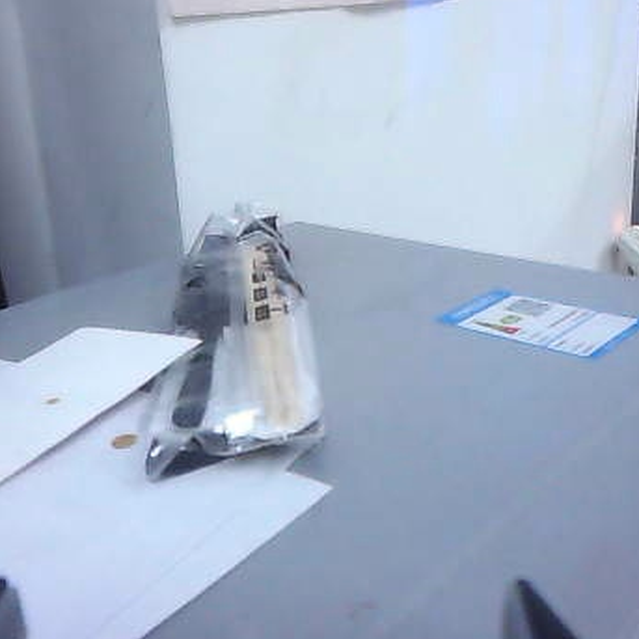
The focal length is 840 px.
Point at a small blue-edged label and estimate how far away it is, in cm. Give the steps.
Position in the image: (543, 325)
Edge pixels: (460, 308), (623, 340)
Size in pixels = sqrt((623 - 460)^2 + (340 - 308)^2) = 166 px
Physical size: about 6.4 cm
Distance = focal length * physical size / size in pixels = 840 * 6.4 / 166 = 32.4 cm
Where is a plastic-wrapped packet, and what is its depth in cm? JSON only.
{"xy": [235, 345], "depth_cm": 27.6}
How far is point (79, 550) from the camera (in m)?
0.19
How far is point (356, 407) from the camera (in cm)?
25.5
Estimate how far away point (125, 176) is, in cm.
57.3
